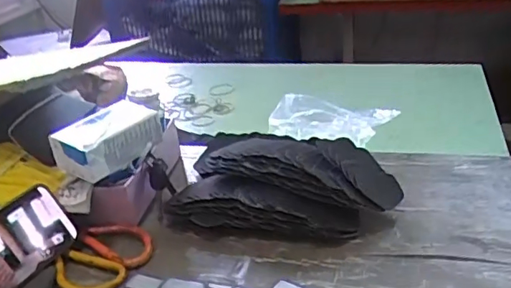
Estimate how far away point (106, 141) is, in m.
0.567
